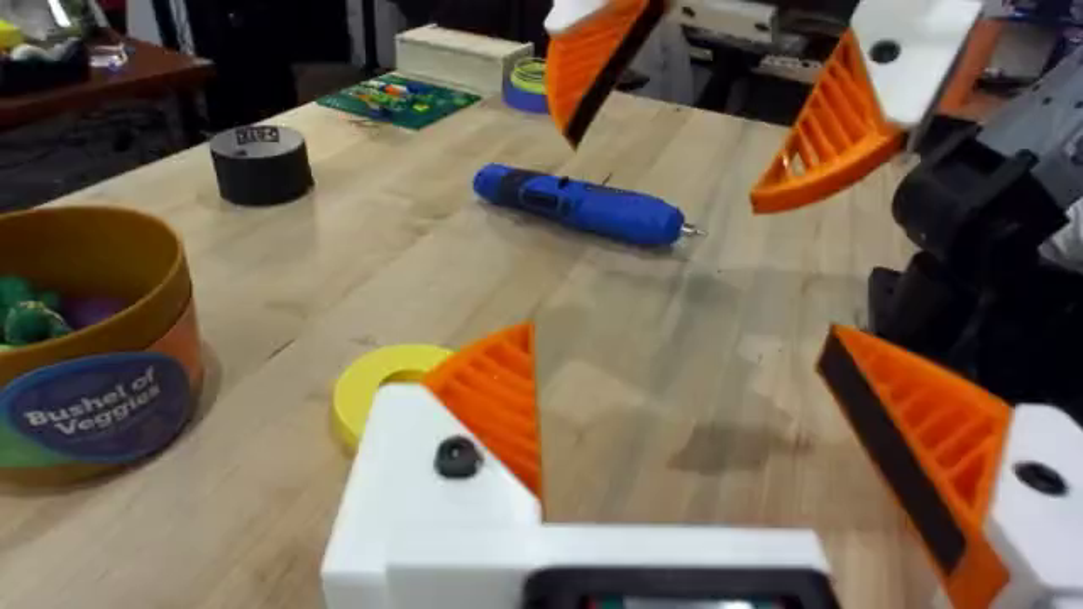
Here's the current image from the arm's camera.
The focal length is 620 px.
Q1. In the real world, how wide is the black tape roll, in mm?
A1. 82 millimetres

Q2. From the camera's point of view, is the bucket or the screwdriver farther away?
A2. the screwdriver

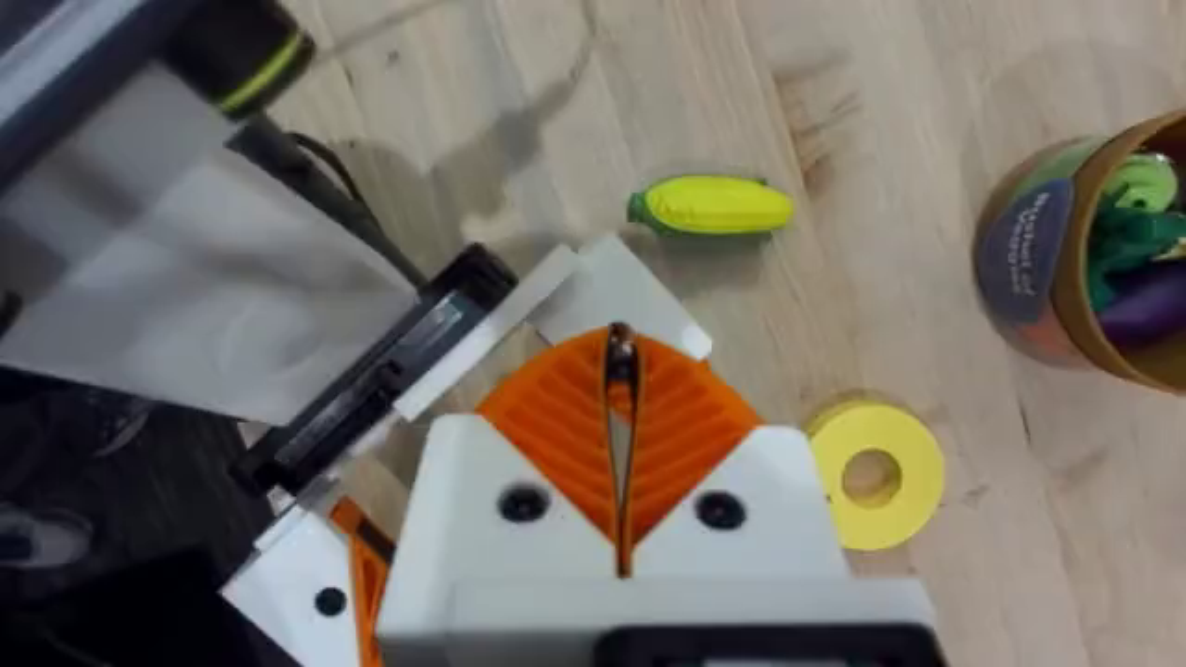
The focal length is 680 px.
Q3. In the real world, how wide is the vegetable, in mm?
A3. 33 millimetres

